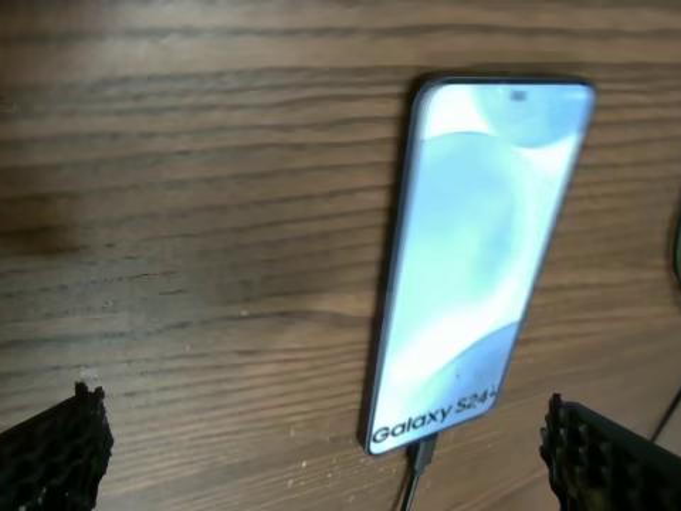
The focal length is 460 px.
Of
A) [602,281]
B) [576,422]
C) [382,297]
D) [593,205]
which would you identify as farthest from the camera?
[602,281]

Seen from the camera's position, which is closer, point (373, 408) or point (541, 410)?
point (373, 408)

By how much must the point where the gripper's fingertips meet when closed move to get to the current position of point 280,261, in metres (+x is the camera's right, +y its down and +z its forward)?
(-0.015, -0.032, 0.046)

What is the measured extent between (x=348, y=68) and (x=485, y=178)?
6.1 cm

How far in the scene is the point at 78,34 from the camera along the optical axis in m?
0.092

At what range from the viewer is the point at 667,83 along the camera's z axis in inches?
7.59

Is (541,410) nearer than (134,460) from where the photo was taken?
No

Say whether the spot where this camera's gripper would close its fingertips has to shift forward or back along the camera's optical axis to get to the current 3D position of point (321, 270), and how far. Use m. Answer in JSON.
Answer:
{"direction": "forward", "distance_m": 0.055}

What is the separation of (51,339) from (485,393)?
0.183 metres

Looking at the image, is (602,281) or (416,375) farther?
(602,281)

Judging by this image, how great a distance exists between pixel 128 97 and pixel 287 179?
0.148 feet

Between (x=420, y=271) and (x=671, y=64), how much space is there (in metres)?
0.138

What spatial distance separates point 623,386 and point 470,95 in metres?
0.290

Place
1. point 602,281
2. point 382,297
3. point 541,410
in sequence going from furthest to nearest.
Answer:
point 541,410 > point 602,281 > point 382,297

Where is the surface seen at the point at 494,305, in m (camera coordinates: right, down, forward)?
(0.063, 0.021, 0.191)

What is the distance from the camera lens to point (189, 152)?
0.114 meters

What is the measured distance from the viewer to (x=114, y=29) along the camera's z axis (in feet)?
0.311

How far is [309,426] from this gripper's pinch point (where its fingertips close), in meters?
0.096

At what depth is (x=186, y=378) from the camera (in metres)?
0.144

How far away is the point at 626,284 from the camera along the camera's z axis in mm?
259

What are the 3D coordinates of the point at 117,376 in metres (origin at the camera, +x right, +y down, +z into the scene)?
(-0.065, 0.035, 0.132)

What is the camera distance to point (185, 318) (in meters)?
0.134

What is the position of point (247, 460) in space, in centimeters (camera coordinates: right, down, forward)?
(-3.6, 7.9, 17.6)

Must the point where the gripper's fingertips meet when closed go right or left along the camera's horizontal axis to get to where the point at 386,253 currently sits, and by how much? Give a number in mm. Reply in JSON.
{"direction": "right", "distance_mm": 19}

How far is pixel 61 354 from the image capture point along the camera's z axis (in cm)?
12.1

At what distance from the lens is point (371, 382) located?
0.619ft
